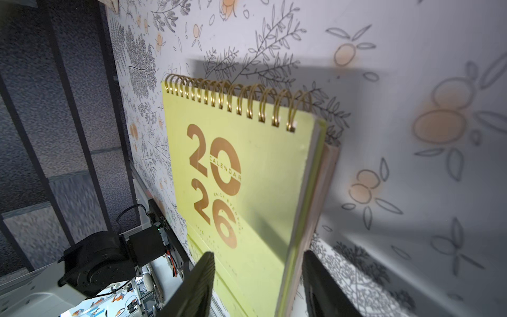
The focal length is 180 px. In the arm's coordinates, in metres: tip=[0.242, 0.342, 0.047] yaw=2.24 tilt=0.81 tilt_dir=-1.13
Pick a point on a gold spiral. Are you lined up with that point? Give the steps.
Gold spiral: pixel (239, 107)
Spot straight below the gripper: (267, 252)
Offset right in the image ≈ -0.019 m
Offset up in the image ≈ 0.074 m
Image right, in the arm's axes = (cos(yaw), sin(yaw)) = (cos(2.24), sin(2.24)) = (-0.620, 0.784)
Image up, in the arm's axes = (-sin(yaw), cos(yaw)) = (-0.784, -0.620)
Move = offset right × image right + offset up × image up = -0.019 × (-0.620, 0.784) + 0.074 × (-0.784, -0.620) = (-0.046, -0.061) m
Target = tip + move = (0.242, 0.342) + (-0.046, -0.061) = (0.196, 0.281) m
Distance to move = √((-0.046)² + (-0.061)²) = 0.076 m
Lined up (within 0.02 m)? 0.076 ≥ 0.02, so no
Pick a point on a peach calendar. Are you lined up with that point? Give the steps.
Peach calendar: pixel (321, 208)
Spot straight below the gripper: (267, 252)
Offset right in the image ≈ 0.016 m
Offset up in the image ≈ 0.023 m
Image right, in the arm's axes = (cos(yaw), sin(yaw)) = (cos(2.24), sin(2.24)) = (-0.620, 0.784)
Image up, in the arm's axes = (-sin(yaw), cos(yaw)) = (-0.784, -0.620)
Move = offset right × image right + offset up × image up = 0.016 × (-0.620, 0.784) + 0.023 × (-0.784, -0.620) = (-0.028, -0.002) m
Target = tip + move = (0.242, 0.342) + (-0.028, -0.002) = (0.214, 0.340) m
Distance to move = √((-0.028)² + (-0.002)²) = 0.028 m
Lined up (within 0.02 m)? 0.028 ≥ 0.02, so no
